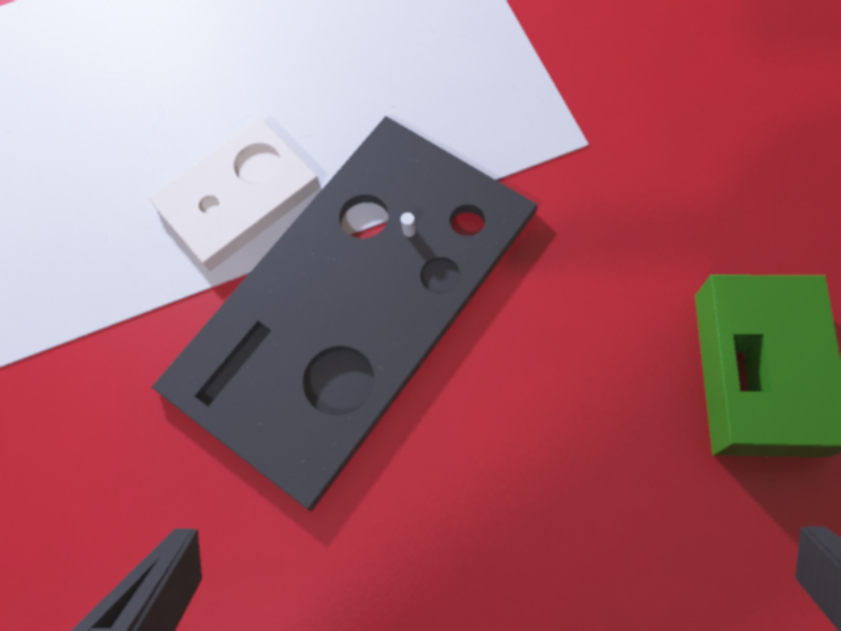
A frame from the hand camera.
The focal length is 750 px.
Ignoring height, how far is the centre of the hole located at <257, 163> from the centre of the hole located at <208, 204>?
roughly 1.2 inches
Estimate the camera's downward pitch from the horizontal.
roughly 69 deg
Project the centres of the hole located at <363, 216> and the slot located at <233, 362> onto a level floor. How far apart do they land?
roughly 3.7 inches
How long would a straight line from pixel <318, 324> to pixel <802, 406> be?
roughly 8.2 inches
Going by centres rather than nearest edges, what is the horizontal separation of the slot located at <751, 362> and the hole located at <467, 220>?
roughly 5.5 inches
